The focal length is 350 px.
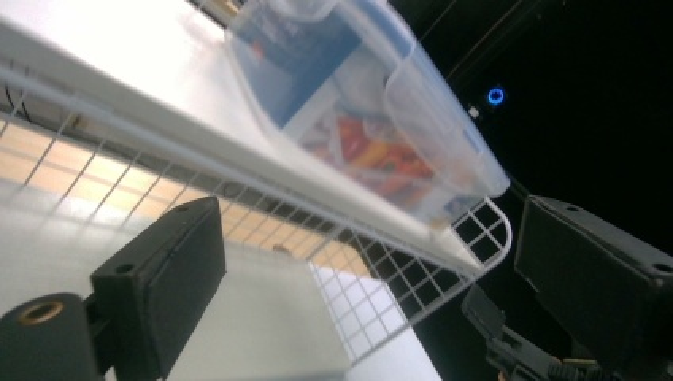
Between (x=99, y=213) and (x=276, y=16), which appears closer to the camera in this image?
(x=276, y=16)

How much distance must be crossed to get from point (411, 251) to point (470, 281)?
0.407 feet

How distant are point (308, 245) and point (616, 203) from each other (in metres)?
1.050

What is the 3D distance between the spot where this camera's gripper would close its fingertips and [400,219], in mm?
109

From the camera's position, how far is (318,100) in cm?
13.9

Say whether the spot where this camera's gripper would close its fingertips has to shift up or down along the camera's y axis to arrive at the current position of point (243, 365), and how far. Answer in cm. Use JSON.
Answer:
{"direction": "down", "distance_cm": 14.0}

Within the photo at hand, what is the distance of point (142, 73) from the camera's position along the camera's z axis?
0.109 metres

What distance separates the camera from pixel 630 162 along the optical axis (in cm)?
105.8

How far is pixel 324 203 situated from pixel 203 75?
78mm

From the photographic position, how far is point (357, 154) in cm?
16.7

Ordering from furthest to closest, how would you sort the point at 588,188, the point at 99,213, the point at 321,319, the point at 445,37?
the point at 445,37 → the point at 588,188 → the point at 321,319 → the point at 99,213

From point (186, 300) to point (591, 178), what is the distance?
1.343 metres

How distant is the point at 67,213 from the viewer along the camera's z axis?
26.5 cm

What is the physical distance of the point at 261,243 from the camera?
16.87 inches

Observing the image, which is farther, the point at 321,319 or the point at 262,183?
the point at 321,319

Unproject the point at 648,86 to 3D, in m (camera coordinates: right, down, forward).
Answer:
(0.979, -0.328, 1.075)

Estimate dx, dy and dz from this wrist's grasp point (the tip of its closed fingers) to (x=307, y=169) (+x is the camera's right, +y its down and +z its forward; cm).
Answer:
(-2.3, -1.7, 4.1)

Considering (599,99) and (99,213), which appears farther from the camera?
(599,99)

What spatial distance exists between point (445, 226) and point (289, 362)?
0.199m

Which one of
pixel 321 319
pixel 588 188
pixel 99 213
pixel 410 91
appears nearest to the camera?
pixel 410 91

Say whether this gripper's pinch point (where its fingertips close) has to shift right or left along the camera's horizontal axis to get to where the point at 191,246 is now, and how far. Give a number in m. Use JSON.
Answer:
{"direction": "left", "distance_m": 0.041}

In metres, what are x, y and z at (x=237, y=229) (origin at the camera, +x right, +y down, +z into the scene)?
(-0.120, 0.046, 0.414)

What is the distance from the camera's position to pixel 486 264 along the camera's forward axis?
0.337 metres

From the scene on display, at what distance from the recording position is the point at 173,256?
67mm

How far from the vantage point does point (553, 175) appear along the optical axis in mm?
1171

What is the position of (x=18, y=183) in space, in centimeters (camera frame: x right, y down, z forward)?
(-23.6, -0.6, 25.4)
